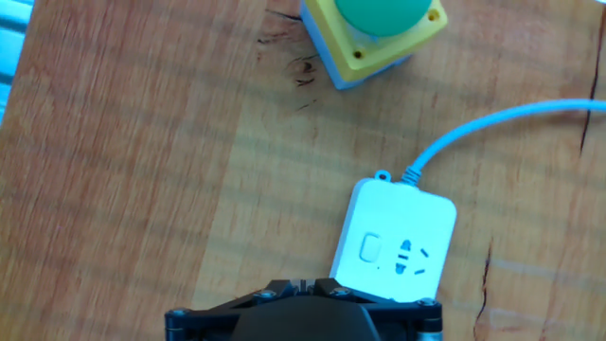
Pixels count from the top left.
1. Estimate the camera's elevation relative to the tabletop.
327 millimeters
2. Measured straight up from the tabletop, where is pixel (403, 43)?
66 millimeters
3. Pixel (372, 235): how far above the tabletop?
31 millimeters
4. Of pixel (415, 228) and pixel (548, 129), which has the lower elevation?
pixel (548, 129)
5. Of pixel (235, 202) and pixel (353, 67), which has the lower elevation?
pixel (235, 202)
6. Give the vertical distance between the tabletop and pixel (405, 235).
31 millimeters
